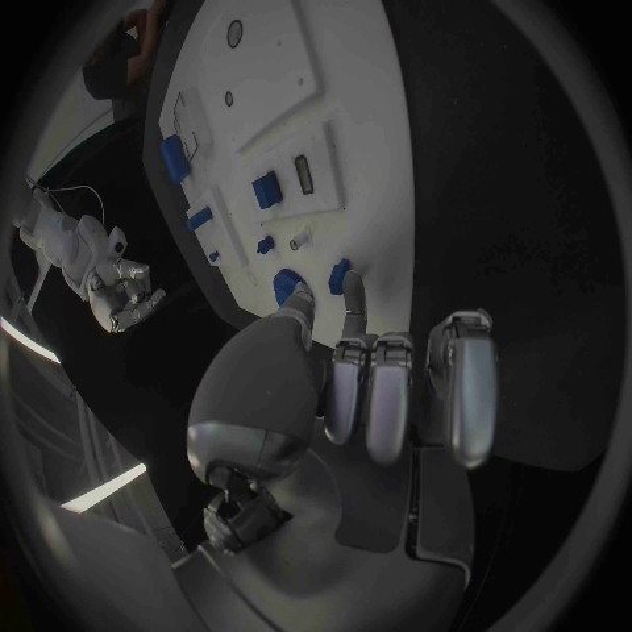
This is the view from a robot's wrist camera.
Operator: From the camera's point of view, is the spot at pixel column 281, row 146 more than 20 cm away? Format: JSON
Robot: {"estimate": false}
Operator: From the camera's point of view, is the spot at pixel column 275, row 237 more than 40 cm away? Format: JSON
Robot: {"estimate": false}
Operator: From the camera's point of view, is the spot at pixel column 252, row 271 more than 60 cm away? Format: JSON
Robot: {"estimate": false}
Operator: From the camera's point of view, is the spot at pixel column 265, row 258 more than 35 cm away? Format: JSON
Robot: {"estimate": false}
